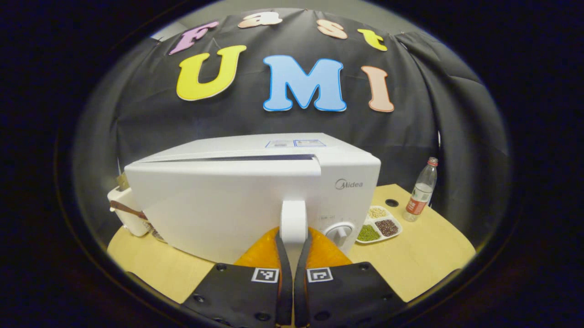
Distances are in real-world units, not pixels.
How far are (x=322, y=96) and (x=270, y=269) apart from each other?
0.641 meters

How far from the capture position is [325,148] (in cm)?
18.5

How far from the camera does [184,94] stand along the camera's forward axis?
17.18 inches

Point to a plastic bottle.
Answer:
(419,191)

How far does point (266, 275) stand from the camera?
6.0 centimetres

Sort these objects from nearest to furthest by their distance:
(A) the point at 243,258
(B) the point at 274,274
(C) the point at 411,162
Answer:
(B) the point at 274,274 → (A) the point at 243,258 → (C) the point at 411,162

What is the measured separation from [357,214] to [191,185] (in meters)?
0.218

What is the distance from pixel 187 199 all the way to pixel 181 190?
0.049 feet

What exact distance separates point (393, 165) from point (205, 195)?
78.2 cm

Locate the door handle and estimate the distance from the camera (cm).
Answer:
(294, 221), 12.9 cm

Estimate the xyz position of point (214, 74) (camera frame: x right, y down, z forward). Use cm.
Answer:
(-34.3, -46.2, 44.6)

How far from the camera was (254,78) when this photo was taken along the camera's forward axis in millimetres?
486

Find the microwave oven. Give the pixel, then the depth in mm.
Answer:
(255, 191), 148 mm

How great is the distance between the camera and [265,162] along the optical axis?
0.149 meters

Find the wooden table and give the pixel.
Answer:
(424,255)

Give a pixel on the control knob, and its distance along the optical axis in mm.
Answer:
[338, 232], 175 mm

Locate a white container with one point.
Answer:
(125, 214)

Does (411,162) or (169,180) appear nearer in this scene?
(169,180)

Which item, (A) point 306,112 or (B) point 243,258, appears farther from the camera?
(A) point 306,112

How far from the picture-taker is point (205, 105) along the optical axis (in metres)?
0.484

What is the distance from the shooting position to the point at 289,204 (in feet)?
0.486

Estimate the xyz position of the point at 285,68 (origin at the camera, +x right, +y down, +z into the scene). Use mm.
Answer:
(-31, -478, 489)

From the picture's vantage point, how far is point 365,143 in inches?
23.44
